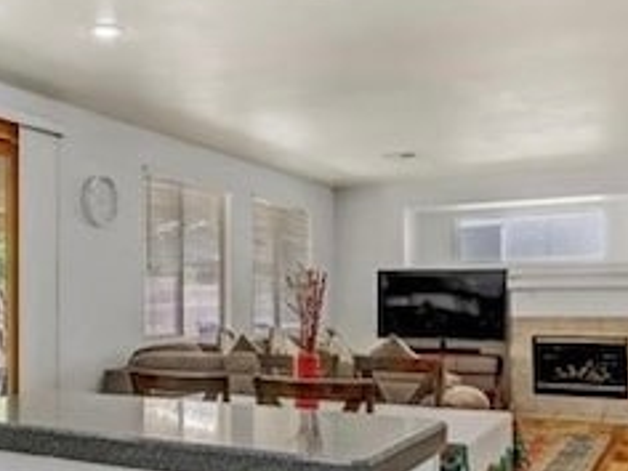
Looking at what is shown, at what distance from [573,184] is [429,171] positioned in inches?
56.4

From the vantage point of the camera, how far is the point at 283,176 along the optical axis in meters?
8.52

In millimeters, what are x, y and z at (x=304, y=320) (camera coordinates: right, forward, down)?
(-48, 3296, 333)

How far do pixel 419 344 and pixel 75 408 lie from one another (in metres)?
7.25

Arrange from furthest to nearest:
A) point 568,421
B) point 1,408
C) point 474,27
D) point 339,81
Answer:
point 568,421 > point 339,81 > point 474,27 > point 1,408

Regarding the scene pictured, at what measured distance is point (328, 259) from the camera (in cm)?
958

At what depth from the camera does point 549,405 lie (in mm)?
8890

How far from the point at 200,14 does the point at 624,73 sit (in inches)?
101

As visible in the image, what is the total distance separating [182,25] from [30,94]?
5.28 feet

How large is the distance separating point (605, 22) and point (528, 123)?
7.25 feet

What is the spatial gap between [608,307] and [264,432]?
7.49 metres

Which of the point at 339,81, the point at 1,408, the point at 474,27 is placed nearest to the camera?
the point at 1,408

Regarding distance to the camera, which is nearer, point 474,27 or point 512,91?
point 474,27

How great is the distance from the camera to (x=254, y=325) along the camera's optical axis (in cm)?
782

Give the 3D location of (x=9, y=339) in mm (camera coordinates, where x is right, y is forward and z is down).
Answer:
(-1828, 4848, 620)

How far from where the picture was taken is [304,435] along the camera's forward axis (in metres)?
1.85

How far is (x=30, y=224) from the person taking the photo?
5055mm

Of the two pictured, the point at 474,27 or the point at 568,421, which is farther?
the point at 568,421

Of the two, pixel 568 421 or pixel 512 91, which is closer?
pixel 512 91

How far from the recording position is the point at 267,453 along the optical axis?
5.43 feet

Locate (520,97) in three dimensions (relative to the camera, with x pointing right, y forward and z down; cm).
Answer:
(125, 567, -85)

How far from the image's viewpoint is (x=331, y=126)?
639 cm

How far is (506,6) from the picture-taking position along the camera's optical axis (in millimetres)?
3980
